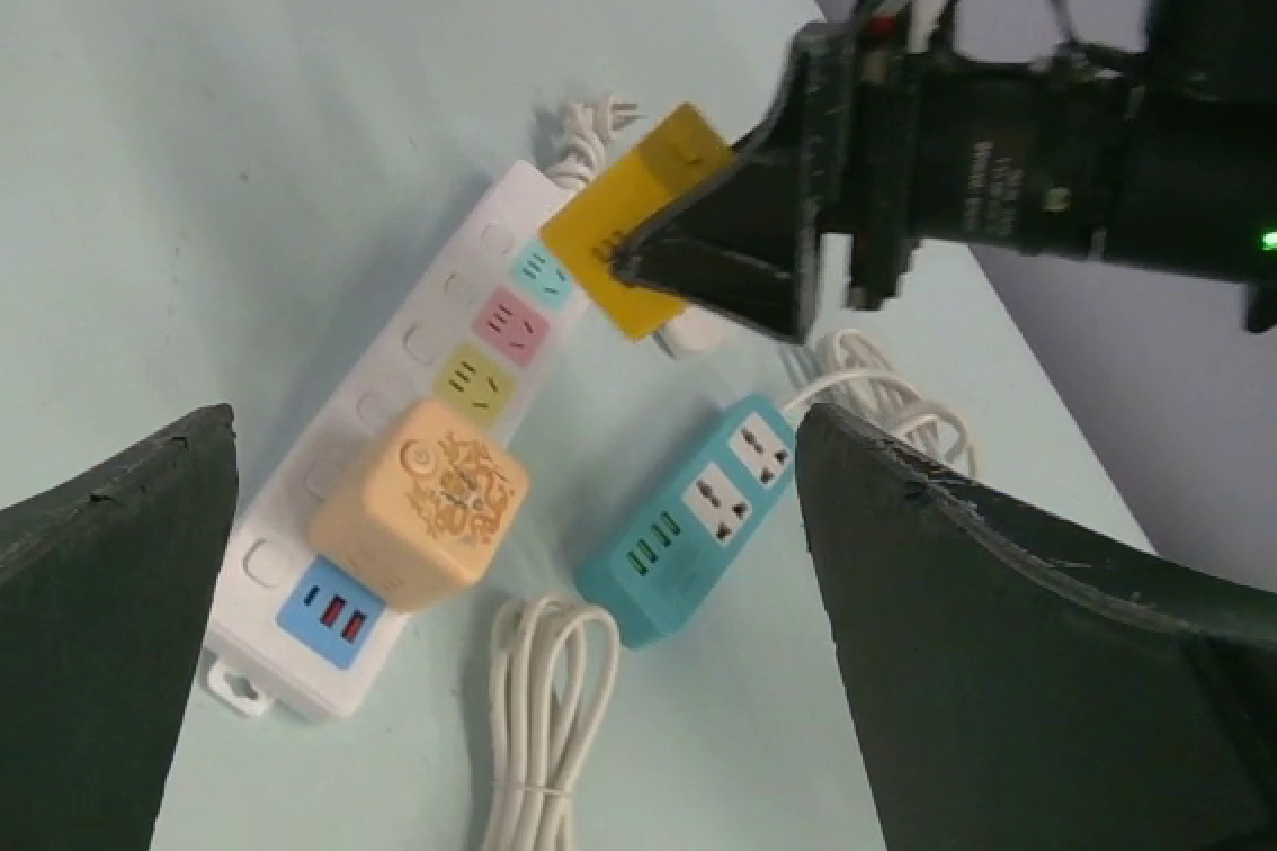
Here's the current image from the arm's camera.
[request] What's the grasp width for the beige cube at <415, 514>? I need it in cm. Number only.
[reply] 6.0
